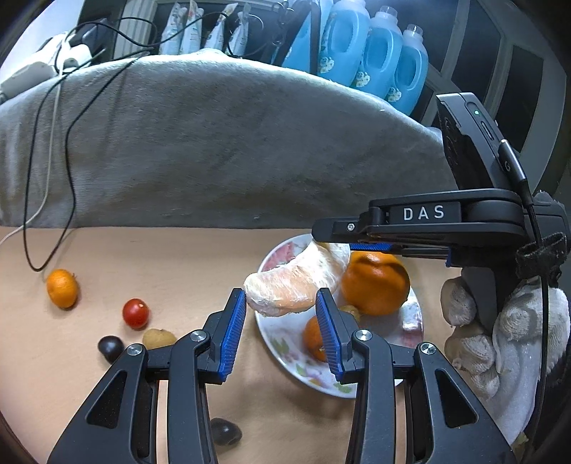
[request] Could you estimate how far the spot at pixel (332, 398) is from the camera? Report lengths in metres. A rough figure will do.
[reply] 0.14 metres.
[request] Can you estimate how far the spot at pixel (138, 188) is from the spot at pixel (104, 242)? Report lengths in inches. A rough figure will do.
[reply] 3 inches.
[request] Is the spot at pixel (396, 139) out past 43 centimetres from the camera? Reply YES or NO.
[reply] NO.
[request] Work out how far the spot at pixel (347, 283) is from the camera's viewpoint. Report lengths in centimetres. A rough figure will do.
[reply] 20 centimetres.
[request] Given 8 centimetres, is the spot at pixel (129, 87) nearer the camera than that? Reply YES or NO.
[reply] NO.
